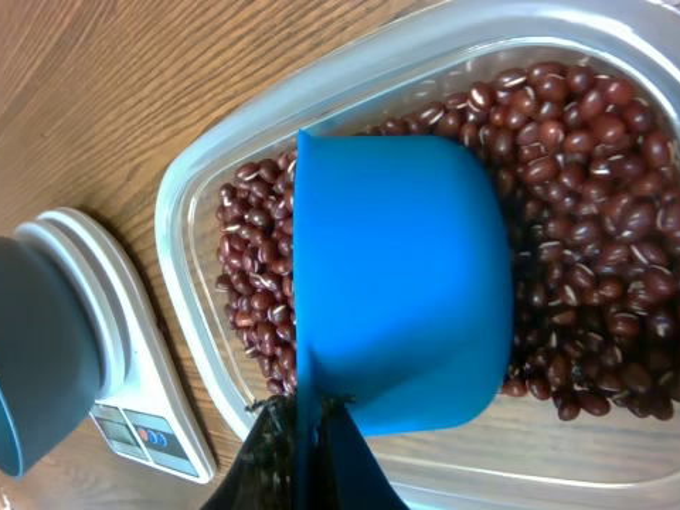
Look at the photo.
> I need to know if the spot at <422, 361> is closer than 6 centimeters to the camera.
No.
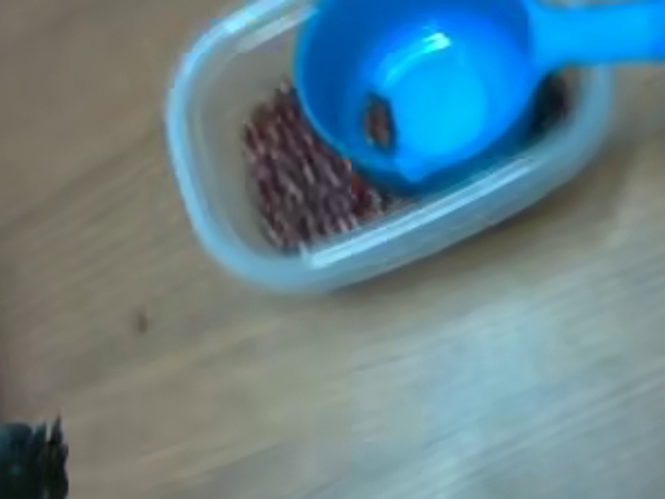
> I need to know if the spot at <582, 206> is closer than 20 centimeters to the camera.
No.
